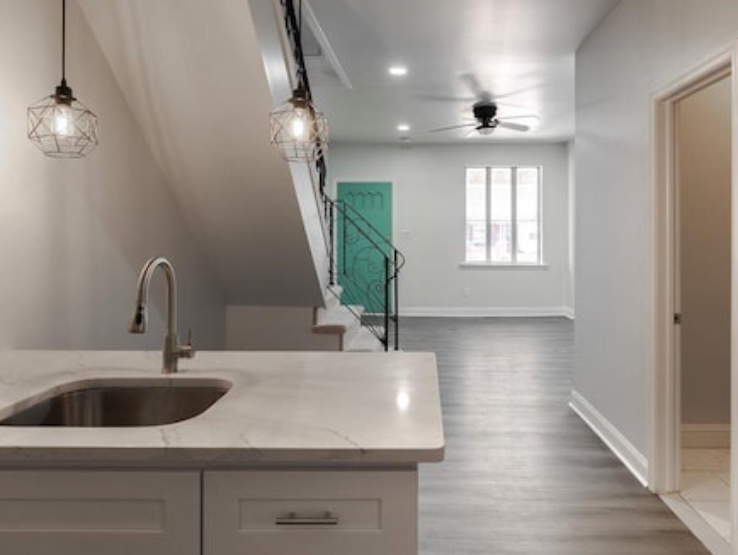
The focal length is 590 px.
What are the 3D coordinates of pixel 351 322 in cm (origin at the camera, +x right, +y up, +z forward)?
(-14, -38, 526)

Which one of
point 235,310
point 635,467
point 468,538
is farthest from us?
point 235,310

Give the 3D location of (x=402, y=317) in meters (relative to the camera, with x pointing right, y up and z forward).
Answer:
(0.56, -0.63, 9.56)

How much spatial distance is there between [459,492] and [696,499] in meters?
1.19

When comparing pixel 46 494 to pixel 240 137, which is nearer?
pixel 46 494

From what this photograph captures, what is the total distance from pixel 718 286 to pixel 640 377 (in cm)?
115

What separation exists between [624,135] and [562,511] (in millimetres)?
2105

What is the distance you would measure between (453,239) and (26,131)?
24.9 ft

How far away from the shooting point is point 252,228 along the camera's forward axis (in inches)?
161

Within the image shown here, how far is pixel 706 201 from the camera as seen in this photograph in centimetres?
374

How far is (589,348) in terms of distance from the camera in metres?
4.13

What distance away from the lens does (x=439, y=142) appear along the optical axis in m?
9.16

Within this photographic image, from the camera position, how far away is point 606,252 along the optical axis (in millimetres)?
3701

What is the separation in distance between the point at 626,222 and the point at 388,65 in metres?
2.55

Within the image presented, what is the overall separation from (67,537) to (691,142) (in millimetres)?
3912

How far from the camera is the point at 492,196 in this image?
9534mm

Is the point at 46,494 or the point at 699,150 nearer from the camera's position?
the point at 46,494

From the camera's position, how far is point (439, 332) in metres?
8.16

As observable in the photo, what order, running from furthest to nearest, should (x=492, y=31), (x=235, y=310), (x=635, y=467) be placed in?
(x=235, y=310) → (x=492, y=31) → (x=635, y=467)

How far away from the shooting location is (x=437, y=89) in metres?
5.72

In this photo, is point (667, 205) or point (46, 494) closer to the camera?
point (46, 494)

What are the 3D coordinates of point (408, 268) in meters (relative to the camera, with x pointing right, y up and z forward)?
(0.67, 0.17, 9.58)

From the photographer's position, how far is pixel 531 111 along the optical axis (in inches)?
268
